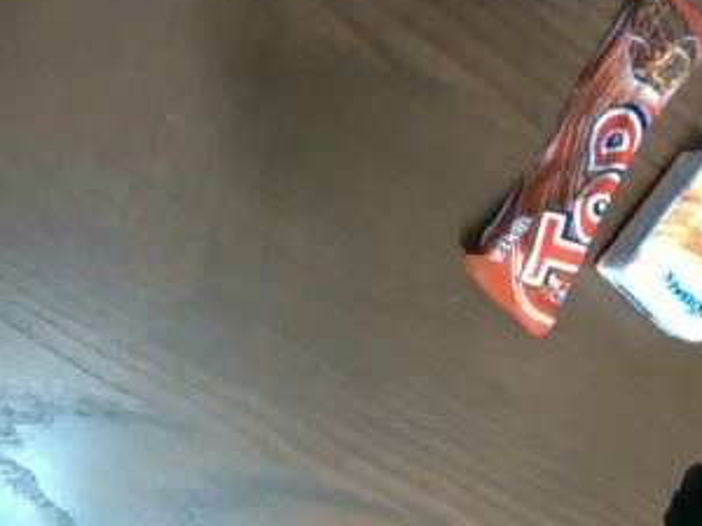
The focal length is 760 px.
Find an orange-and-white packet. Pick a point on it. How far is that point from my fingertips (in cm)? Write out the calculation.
Where the fingertips would meet: at (295, 506), depth ≈ 9.5 cm
Orange-and-white packet: at (527, 258), depth ≈ 33.1 cm
Forward = object depth − fingertip depth = 33.1 − 9.5 = 23.6 cm
Right of the fingertips ≈ 9.8 cm
Down from the fingertips ≈ -2.5 cm
Total distance = √(forward² + right² + down²) = √(23.6² + 9.8² + (-2.5)²) = 25.7 cm
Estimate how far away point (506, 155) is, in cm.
35.4
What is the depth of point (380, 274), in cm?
34.5
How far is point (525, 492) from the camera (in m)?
0.354
